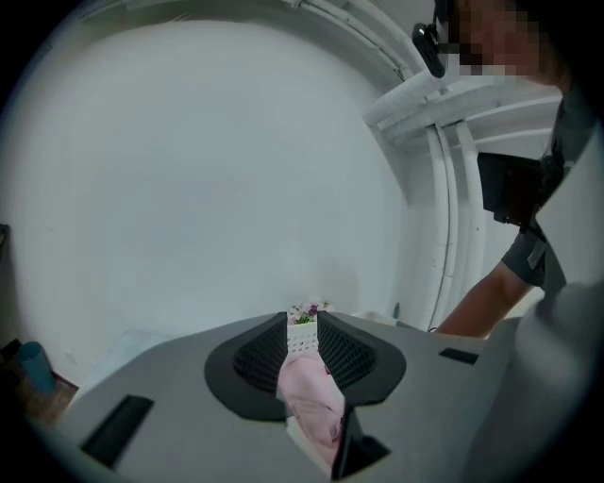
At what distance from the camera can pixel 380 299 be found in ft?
2.700

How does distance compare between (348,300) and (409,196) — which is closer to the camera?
(348,300)

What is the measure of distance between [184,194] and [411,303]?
1.443 meters

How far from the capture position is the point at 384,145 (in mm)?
793

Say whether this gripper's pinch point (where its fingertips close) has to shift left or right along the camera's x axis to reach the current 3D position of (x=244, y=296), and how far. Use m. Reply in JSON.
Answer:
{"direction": "left", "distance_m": 0.212}

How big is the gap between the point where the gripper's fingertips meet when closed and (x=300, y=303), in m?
0.503

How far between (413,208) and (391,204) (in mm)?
290

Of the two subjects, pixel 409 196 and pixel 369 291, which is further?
pixel 409 196

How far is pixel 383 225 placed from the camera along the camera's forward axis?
31.03 inches

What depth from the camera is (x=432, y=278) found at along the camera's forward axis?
0.769 m

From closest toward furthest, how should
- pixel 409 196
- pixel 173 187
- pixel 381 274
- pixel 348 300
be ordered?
pixel 173 187
pixel 348 300
pixel 381 274
pixel 409 196

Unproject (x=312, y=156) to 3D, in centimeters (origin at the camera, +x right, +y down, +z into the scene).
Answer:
(5.0, -37.4, 56.2)

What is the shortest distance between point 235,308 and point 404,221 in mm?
1163

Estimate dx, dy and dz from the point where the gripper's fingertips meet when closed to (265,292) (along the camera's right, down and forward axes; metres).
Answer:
(-0.142, 0.137, 0.399)

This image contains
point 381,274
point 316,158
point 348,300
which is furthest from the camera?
point 381,274

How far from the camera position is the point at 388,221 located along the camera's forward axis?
0.809m

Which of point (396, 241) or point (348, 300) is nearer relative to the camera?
point (348, 300)

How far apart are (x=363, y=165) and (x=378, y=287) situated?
2.387 feet

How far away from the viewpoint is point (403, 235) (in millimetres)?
911

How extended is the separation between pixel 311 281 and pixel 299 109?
0.789m

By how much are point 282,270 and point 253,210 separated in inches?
9.60

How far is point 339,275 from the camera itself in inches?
25.61

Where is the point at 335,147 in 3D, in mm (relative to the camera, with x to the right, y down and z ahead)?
(167, -464, 612)

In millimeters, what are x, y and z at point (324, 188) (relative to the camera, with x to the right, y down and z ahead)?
(99, -236, 593)

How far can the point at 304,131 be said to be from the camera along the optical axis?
0.538 m

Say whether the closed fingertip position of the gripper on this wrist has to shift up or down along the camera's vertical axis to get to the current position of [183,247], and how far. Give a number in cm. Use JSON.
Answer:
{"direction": "up", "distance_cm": 3.6}

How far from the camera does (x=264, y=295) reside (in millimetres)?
508
